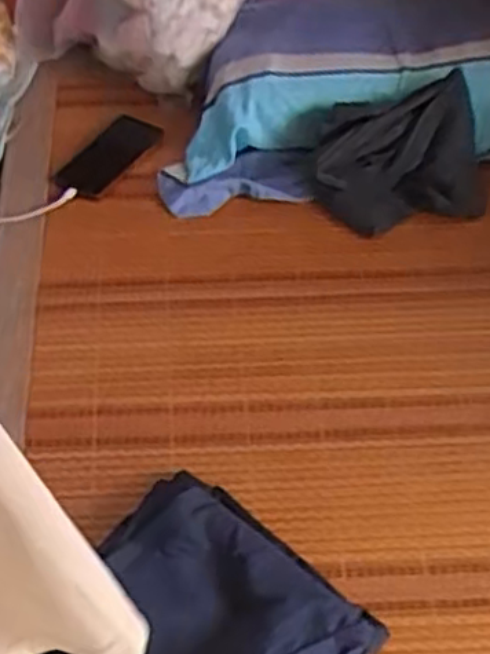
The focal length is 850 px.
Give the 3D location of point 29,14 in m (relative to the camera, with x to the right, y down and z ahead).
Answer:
(-0.330, -0.472, 1.358)

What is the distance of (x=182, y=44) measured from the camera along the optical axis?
1.242 m

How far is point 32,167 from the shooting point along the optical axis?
1.195 metres

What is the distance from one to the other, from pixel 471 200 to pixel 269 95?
31.2cm

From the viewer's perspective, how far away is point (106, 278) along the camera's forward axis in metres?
1.072

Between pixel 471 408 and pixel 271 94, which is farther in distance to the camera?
pixel 271 94

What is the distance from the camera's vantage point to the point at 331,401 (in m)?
0.953

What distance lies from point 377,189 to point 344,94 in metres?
0.158

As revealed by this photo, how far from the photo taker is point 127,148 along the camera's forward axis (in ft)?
4.161

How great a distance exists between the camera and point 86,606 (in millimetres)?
372

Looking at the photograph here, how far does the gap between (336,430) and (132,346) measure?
0.862ft

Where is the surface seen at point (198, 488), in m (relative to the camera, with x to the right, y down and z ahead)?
(-0.047, 0.163, 0.848)

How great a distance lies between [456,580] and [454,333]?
320 millimetres

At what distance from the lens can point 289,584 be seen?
765 mm

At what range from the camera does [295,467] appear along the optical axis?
2.920 feet

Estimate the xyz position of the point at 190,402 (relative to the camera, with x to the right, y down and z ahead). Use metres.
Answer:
(-0.061, 0.085, 0.942)

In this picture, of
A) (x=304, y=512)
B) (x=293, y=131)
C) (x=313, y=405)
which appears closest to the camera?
(x=304, y=512)

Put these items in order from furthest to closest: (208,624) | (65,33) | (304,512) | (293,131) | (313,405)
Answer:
(65,33) → (293,131) → (313,405) → (304,512) → (208,624)

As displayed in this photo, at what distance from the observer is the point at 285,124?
3.866 feet

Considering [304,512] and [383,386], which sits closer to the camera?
[304,512]

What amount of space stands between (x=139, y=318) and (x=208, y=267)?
0.377 ft

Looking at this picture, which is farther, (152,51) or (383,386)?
(152,51)

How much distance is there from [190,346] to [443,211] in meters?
0.396
